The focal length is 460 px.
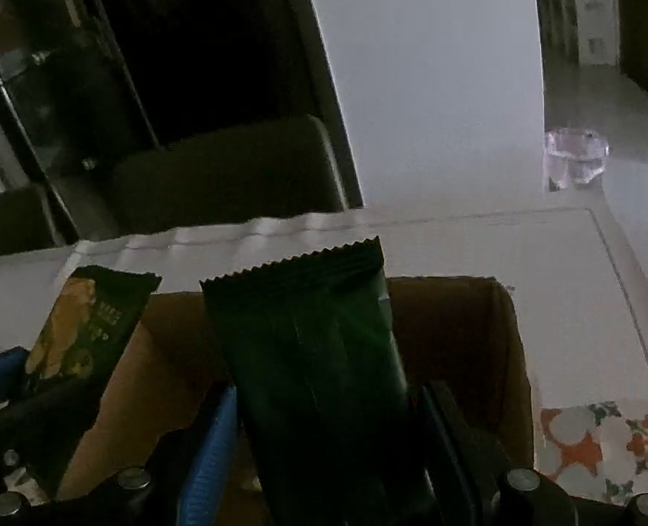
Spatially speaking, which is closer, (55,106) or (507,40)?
(507,40)

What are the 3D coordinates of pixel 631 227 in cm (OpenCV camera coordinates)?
(114.9, -13.8, 142.5)

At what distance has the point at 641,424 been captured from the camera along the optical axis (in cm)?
26.6

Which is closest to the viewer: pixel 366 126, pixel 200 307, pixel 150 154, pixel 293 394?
pixel 293 394

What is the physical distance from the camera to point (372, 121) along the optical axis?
4.227 ft

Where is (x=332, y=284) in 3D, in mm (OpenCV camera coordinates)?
(2, 5, 118)

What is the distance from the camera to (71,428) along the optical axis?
0.407ft

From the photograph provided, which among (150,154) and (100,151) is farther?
(100,151)

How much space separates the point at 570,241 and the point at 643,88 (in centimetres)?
281.5

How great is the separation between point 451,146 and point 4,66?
1.77 metres

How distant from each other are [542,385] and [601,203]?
269 mm

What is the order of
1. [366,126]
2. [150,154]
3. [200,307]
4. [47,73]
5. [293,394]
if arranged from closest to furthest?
[293,394] < [200,307] < [150,154] < [366,126] < [47,73]

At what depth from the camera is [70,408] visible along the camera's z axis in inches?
4.95

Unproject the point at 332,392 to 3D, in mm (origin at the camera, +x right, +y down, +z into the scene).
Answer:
(2, 32, 110)

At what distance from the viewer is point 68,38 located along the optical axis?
1345mm

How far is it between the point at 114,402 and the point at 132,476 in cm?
20.5

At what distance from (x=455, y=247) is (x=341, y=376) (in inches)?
15.43

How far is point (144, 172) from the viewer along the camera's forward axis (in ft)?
2.17

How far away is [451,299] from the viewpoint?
22.9 cm

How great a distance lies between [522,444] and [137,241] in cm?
63.3

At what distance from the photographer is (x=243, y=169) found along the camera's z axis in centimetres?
62.8

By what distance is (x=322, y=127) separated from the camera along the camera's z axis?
0.59m

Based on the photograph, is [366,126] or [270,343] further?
[366,126]
